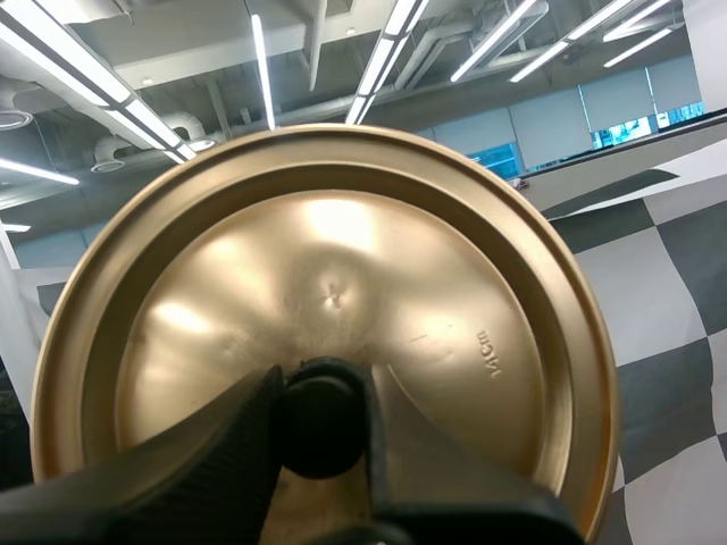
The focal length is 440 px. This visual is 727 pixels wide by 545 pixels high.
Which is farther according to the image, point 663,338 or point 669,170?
point 669,170

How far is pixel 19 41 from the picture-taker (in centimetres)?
185.7

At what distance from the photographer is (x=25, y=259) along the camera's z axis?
410.7 cm

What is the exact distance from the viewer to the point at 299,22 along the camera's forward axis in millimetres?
2726

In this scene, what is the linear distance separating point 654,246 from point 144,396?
2.093 ft

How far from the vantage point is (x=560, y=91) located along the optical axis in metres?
4.947

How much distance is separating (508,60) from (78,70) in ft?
11.402

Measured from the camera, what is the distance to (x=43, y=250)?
161.61 inches

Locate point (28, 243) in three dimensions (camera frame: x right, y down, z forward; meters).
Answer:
(-3.199, -0.264, 4.080)

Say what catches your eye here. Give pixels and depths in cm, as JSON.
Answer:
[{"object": "lid", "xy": [341, 250], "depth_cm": 14.3}]

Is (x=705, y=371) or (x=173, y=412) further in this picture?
(x=705, y=371)

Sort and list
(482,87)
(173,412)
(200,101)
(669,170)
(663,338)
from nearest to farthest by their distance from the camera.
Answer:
(173,412) < (663,338) < (669,170) < (200,101) < (482,87)

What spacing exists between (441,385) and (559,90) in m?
5.619

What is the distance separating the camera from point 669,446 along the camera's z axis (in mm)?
585

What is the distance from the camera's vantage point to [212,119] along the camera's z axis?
3.658m

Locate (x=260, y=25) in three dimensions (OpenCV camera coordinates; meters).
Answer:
(-0.679, -1.510, 2.682)

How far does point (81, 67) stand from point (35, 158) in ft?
6.750

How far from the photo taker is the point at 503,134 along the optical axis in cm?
497.6
